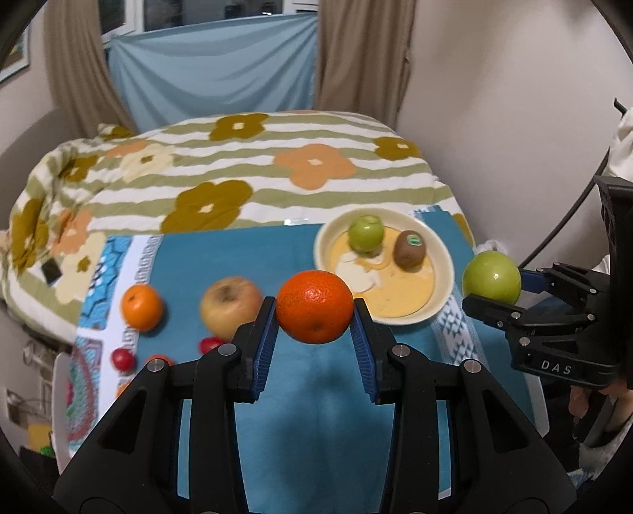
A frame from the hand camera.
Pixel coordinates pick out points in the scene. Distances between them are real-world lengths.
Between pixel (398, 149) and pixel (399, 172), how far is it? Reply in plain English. The segment joining pixel (399, 172) and pixel (398, 149) has a length of 7.4 inches.
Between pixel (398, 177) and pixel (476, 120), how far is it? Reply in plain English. The segment joining pixel (476, 120) and pixel (398, 177) has a length of 18.1 inches.
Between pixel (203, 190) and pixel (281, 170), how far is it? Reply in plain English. The segment joining pixel (281, 170) and pixel (203, 190) has a length of 10.7 inches.
